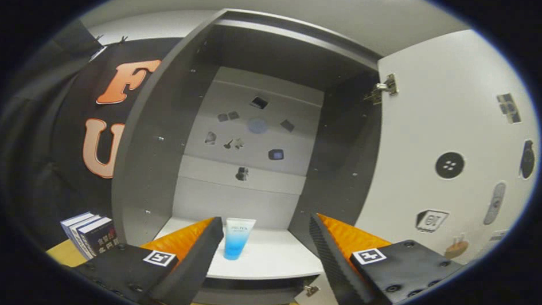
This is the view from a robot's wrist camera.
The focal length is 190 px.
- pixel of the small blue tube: (238, 238)
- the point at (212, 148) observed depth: 55 centimeters
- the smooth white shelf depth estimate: 39 centimeters
